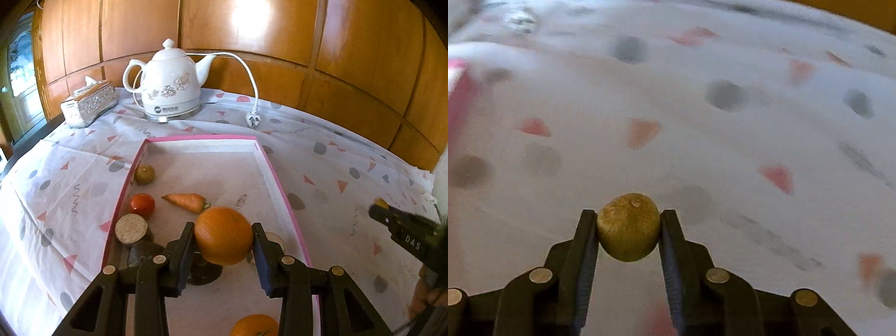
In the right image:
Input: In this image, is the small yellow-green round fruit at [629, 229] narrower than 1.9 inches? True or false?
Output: true
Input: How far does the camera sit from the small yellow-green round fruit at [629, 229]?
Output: approx. 4.1 inches
